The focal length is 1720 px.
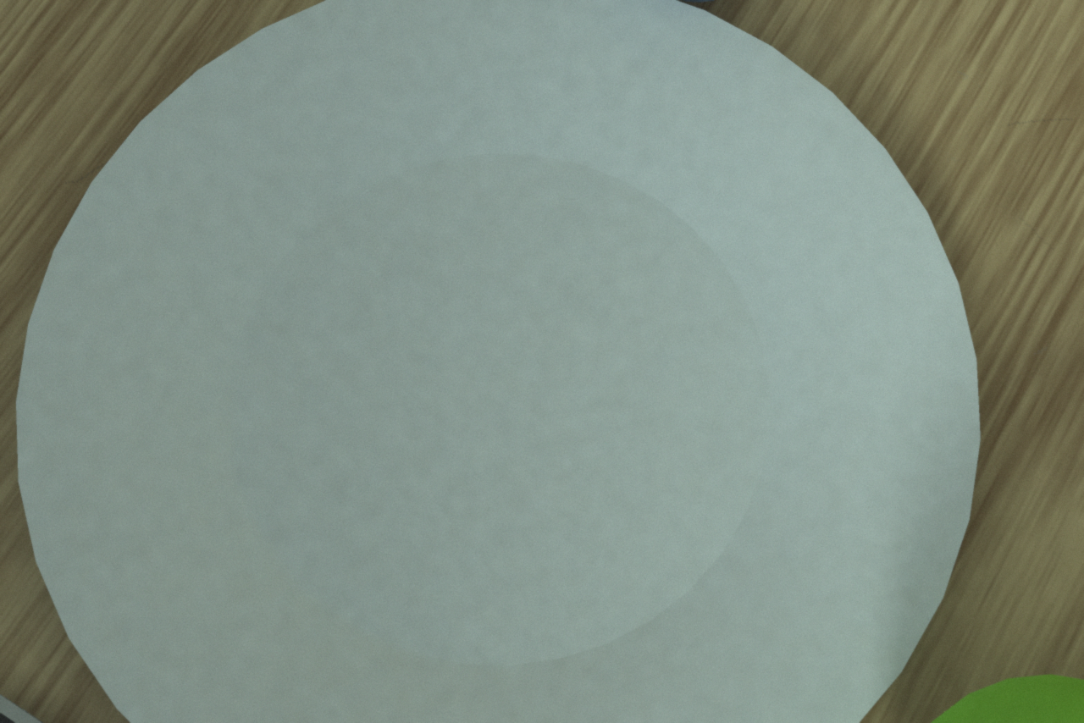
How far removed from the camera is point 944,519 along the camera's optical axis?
1.480 feet

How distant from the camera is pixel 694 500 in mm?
465

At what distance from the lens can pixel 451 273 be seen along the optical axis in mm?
488

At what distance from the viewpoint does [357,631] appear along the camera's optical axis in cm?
45.3

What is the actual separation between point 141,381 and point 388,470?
0.072 metres

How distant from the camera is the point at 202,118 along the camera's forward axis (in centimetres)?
49.4

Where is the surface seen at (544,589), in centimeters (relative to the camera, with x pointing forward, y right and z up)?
(45.7, 0.1, -6.1)

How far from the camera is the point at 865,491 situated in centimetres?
45.8

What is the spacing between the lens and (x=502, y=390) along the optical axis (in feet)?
1.562

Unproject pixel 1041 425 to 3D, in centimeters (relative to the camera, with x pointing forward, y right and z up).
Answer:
(47.6, 13.8, -1.8)

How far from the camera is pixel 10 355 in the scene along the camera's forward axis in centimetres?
48.4

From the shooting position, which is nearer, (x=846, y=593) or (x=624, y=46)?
(x=846, y=593)

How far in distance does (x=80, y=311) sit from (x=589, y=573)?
0.157 m

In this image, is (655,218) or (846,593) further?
(655,218)

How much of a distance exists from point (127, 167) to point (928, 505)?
0.241m

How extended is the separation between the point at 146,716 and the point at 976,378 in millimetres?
235

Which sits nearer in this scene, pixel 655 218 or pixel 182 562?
pixel 182 562

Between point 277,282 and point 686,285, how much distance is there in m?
0.116

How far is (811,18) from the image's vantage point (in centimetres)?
52.2

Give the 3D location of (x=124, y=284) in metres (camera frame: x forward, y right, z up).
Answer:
(0.478, -0.116, 0.021)

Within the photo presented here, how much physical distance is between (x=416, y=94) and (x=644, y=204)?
0.074m
